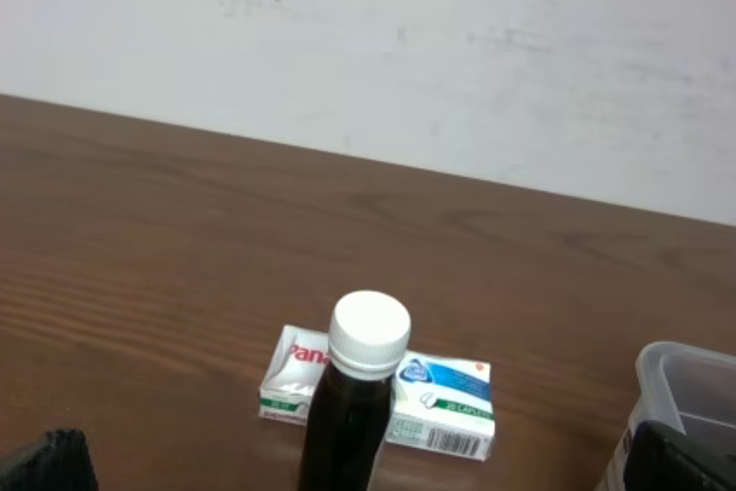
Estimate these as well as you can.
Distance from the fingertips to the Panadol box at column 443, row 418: 198 mm.
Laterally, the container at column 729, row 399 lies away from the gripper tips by 169 mm to the right.
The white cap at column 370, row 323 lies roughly 114 mm from the fingertips.
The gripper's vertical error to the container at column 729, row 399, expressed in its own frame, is 92 mm down.
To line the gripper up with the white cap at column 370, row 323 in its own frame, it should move 10 mm to the right and 42 mm down.
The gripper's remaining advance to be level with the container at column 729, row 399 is 121 mm.
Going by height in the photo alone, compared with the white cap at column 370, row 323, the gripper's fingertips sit lower.
